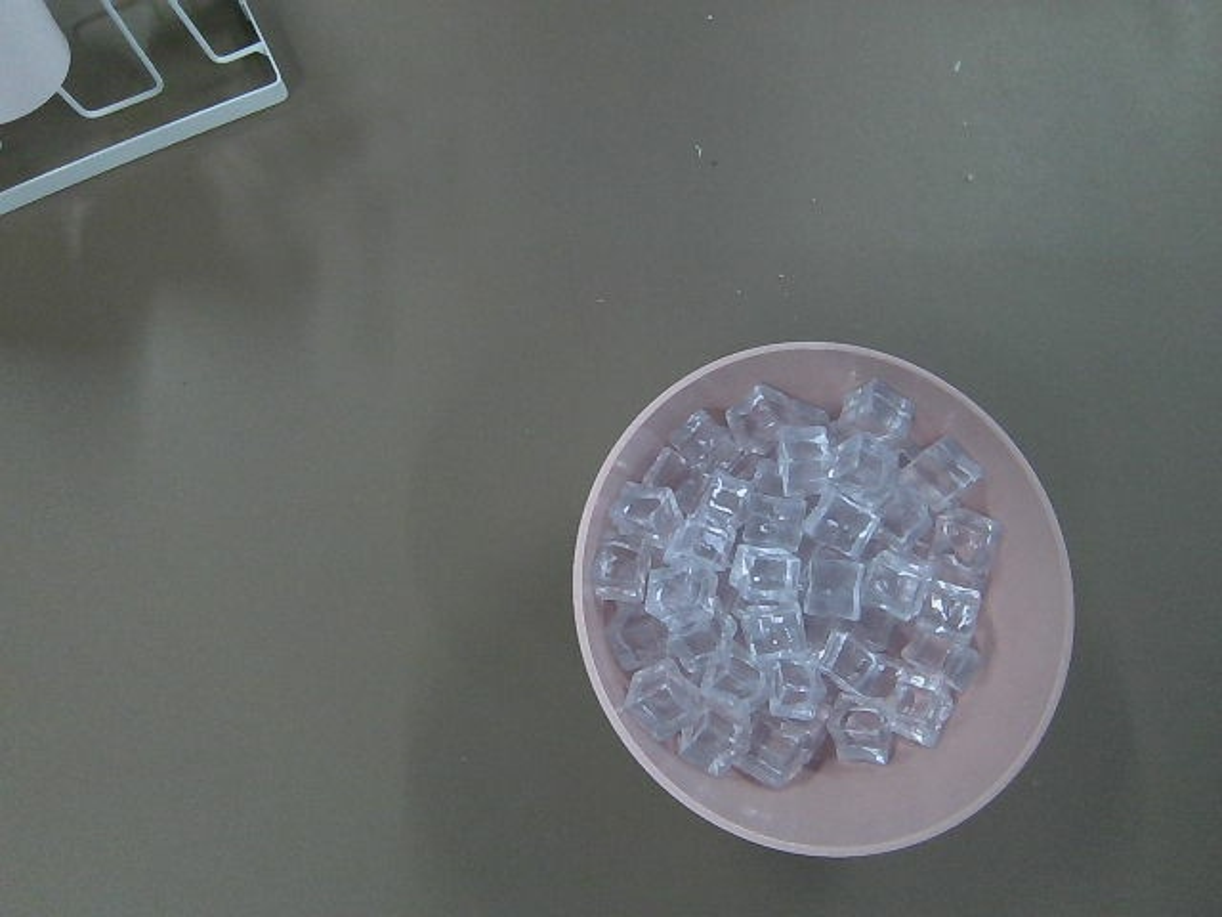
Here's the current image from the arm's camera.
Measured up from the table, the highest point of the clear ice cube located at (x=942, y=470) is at 0.079 metres.
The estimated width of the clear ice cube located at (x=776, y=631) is 0.026 metres.
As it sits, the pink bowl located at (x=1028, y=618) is 0.095 metres tall.
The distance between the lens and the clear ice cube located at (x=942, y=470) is 0.383 metres.
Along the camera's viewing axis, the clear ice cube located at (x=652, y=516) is 0.382 metres out.
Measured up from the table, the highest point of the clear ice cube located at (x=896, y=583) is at 0.069 metres.
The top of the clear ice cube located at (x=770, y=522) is 0.066 metres above the table.
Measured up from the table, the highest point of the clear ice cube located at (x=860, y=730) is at 0.047 metres.
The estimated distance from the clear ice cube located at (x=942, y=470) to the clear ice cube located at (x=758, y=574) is 0.091 metres.
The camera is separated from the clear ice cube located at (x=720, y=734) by 0.375 metres.
